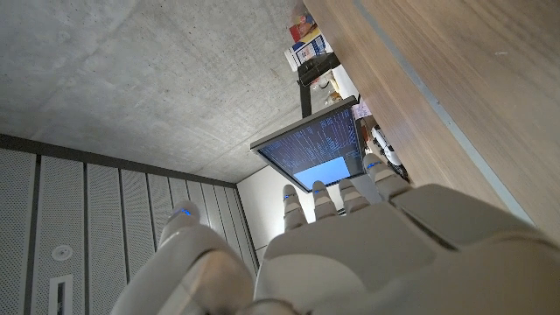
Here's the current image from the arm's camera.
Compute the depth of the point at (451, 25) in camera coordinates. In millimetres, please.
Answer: 166 mm
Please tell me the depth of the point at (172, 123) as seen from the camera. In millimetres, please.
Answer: 1322 mm
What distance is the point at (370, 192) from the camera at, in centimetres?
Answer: 147.9 cm
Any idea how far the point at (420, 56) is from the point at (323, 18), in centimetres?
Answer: 39.8 cm
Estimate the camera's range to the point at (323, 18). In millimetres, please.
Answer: 525 mm
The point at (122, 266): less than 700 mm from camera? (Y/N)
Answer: N
